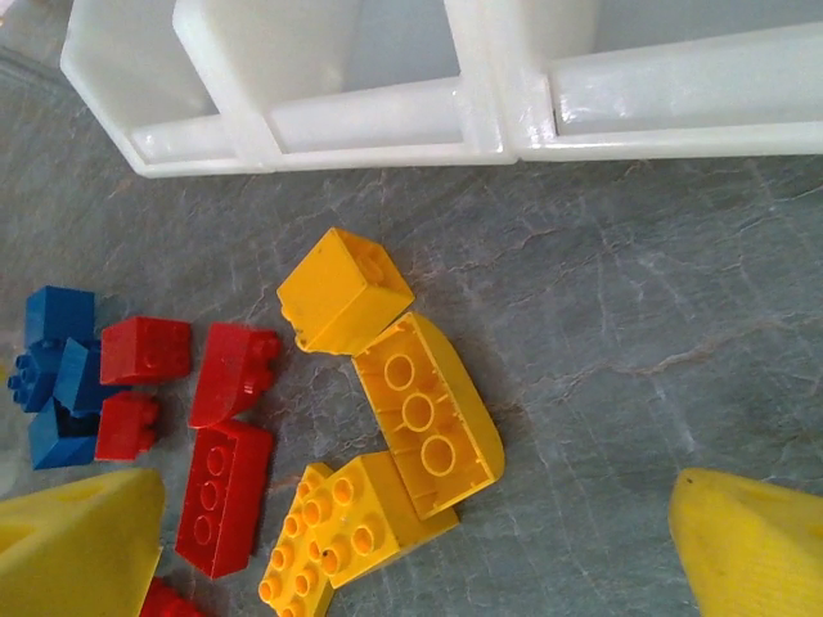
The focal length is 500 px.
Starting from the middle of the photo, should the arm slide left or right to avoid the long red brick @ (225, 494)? right
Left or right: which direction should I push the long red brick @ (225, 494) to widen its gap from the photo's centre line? left
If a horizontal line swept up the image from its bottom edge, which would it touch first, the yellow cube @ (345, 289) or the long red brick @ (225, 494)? the long red brick
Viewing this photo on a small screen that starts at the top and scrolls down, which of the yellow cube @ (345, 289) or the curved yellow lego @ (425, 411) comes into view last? the curved yellow lego
